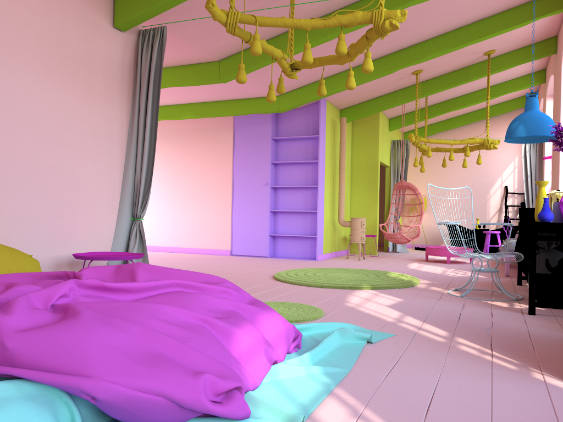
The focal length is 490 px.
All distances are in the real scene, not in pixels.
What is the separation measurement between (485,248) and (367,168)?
3277 mm

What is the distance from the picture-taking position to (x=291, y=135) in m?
9.56

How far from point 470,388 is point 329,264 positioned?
20.3 ft

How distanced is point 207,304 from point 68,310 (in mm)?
751

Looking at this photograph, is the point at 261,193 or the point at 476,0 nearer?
the point at 476,0

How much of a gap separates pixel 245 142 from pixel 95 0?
17.0ft

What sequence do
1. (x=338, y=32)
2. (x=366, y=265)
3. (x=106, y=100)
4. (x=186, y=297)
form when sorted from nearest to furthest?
(x=186, y=297) → (x=106, y=100) → (x=338, y=32) → (x=366, y=265)

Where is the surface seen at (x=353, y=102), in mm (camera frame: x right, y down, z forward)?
(1454, -2314, 9879)

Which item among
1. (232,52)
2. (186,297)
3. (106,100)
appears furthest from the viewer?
(232,52)

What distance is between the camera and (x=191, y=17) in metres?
5.46

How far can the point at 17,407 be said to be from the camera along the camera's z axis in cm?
155

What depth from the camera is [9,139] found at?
3.84 metres

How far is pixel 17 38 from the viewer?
3.89 m

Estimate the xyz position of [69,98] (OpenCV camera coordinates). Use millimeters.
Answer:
(-1900, -1063, 4371)

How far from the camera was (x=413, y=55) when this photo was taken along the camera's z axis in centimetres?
763

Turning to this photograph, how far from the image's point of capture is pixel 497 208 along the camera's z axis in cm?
1285

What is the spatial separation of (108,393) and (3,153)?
2904 mm

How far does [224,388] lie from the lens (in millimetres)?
1847

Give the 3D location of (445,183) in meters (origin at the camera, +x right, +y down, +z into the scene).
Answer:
(4.49, -0.92, 13.38)

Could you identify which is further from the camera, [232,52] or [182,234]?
[182,234]

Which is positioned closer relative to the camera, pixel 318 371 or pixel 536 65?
pixel 318 371

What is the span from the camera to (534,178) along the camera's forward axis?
35.4 feet

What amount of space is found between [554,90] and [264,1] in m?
6.21
